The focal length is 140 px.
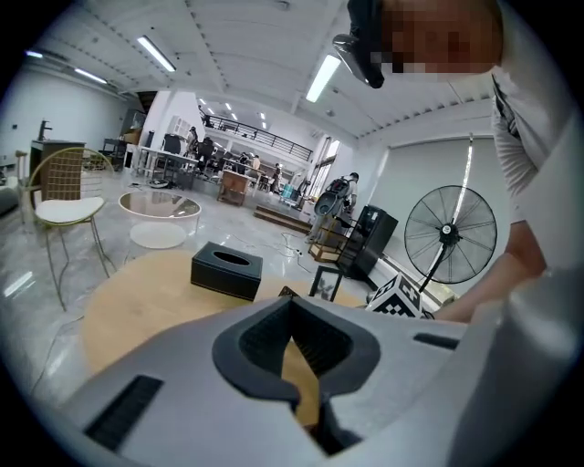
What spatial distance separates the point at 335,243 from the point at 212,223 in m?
2.129

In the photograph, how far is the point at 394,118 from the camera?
181.3 centimetres

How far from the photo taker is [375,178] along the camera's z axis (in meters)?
2.648

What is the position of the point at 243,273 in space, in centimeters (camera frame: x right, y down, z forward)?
(-13.6, 12.4, 37.3)

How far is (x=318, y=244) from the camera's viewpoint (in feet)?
7.460

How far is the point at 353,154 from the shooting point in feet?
11.642

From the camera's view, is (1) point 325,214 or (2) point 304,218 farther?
(2) point 304,218

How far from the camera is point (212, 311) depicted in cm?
30.7

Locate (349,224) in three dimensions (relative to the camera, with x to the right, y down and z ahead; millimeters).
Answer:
(903, -76, 2042)

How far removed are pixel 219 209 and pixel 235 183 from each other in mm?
862

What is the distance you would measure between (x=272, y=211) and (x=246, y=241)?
1.772 m

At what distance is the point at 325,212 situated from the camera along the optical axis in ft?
7.662

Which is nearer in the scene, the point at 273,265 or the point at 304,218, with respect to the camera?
the point at 273,265

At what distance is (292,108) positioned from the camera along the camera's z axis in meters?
2.638

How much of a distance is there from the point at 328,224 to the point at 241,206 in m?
2.387

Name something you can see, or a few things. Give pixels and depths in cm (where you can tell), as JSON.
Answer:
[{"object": "black tissue box", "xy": [226, 271], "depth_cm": 36.0}, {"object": "pedestal fan", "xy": [450, 228]}]

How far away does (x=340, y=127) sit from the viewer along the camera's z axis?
306.9cm

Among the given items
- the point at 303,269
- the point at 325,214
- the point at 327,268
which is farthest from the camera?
the point at 325,214
